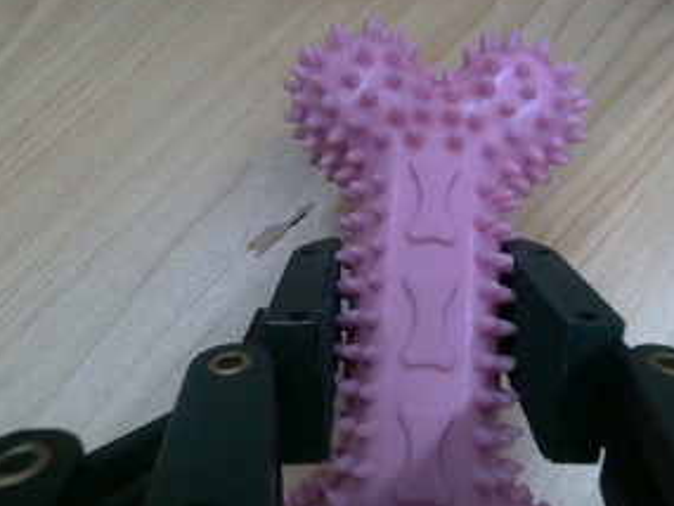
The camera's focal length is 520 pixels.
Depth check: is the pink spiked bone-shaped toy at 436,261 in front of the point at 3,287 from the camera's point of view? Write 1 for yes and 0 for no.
1
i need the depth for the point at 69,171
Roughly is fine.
The camera is 144 millimeters from the point at 69,171.
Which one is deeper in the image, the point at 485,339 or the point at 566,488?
The point at 566,488, by depth.
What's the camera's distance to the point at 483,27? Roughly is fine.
149 millimeters, roughly.
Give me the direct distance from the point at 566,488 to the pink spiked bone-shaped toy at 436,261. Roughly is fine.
approx 68 millimeters
